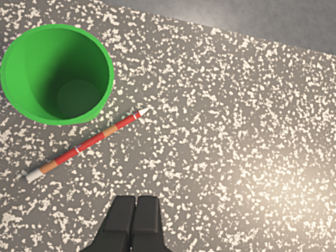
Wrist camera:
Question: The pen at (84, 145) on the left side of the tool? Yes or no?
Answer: yes

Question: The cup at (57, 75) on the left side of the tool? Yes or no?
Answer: yes

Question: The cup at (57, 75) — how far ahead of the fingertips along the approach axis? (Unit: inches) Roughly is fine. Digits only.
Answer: 4

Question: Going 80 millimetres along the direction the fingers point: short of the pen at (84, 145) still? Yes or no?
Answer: yes

